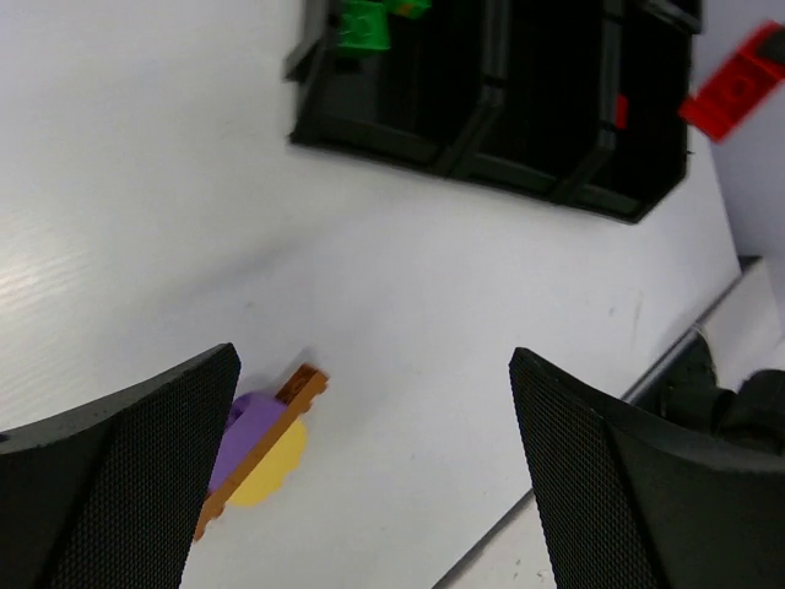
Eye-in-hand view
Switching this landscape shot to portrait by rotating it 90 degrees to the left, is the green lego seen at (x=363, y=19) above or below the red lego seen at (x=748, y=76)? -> below
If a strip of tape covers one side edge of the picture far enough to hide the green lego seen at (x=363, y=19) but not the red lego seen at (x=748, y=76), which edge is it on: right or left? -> left
